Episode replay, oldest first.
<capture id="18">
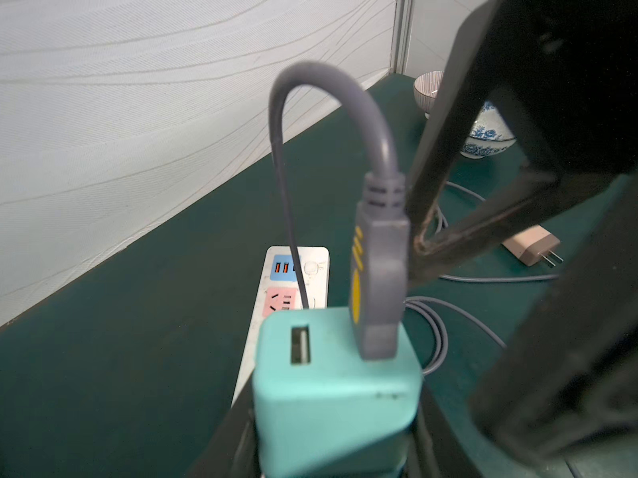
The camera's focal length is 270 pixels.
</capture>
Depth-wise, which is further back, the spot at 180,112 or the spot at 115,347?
The spot at 180,112.
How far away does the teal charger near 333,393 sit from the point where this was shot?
5.8 cm.
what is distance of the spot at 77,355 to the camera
31.3 cm.
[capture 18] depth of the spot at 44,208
32.7 cm.
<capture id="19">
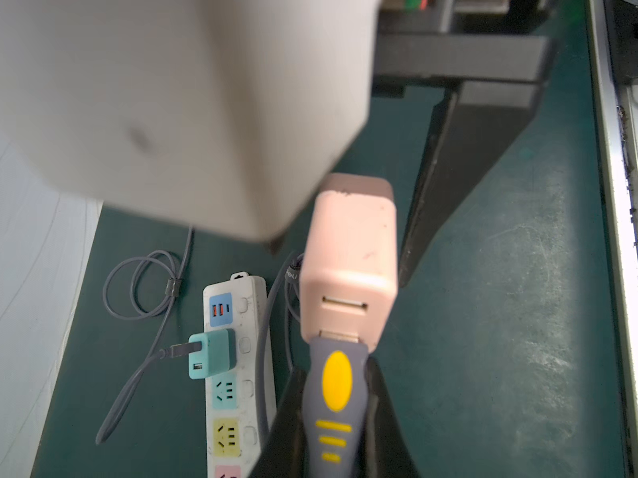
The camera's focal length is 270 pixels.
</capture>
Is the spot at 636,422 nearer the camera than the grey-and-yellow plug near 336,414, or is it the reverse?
The grey-and-yellow plug near 336,414.
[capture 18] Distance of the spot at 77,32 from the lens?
27.5 cm.
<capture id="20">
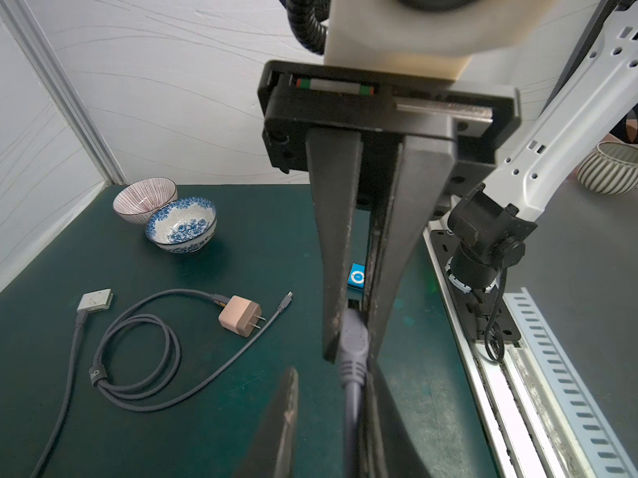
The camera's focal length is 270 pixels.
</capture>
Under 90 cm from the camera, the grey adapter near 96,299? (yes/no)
Yes.
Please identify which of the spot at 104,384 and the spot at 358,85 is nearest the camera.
The spot at 358,85.
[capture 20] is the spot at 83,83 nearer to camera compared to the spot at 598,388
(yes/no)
No.
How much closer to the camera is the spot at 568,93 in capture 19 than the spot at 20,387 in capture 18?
4.0 cm.
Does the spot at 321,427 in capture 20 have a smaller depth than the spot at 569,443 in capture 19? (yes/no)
No.
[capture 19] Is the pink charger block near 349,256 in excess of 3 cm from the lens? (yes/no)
Yes.
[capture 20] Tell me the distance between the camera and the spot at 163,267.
47.4 cm.
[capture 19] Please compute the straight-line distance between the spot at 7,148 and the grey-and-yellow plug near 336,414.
62.1 cm.
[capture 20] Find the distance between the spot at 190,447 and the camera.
29.9 cm.
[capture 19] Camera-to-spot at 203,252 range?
39.3 cm.
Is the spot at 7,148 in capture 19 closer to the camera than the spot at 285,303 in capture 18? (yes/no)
No.
